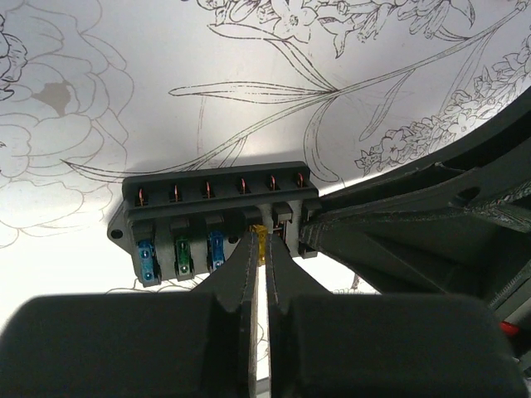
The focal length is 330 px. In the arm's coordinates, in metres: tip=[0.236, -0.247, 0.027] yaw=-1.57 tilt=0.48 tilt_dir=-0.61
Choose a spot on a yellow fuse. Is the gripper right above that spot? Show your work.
Yellow fuse: pixel (260, 230)
Where the gripper would land: (236, 204)
Offset right in the picture ~ 0.003 m
Offset up in the picture ~ 0.005 m (as if seen from straight overhead; perspective puts the point's pixel below the landing spot)
Picture right, in the arm's axes = (cos(yaw), sin(yaw)) = (cos(-1.57), sin(-1.57)) = (0.001, -1.000)
Picture up, in the arm's axes = (-sin(yaw), cos(yaw)) = (1.000, 0.001)
Move = offset right * picture right + offset up * picture up = 0.003 * (0.001, -1.000) + 0.005 * (1.000, 0.001) = (0.005, -0.003) m
Target = tip + move = (0.236, -0.247) + (0.005, -0.003) = (0.241, -0.250) m
Distance to move = sqrt(0.005**2 + (-0.003)**2) = 0.006 m
Lined up (within 0.02 m)? 0.006 < 0.02, so yes
